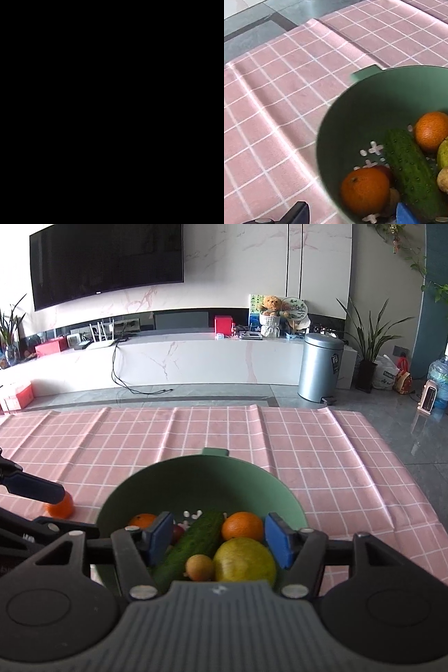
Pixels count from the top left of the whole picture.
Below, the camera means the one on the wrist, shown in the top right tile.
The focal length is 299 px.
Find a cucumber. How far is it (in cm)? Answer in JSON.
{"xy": [411, 172], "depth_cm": 26.4}
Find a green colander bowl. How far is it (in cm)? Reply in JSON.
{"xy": [431, 86], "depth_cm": 30.7}
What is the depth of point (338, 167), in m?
0.277
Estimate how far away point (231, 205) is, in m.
0.303
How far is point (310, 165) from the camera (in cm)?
32.3
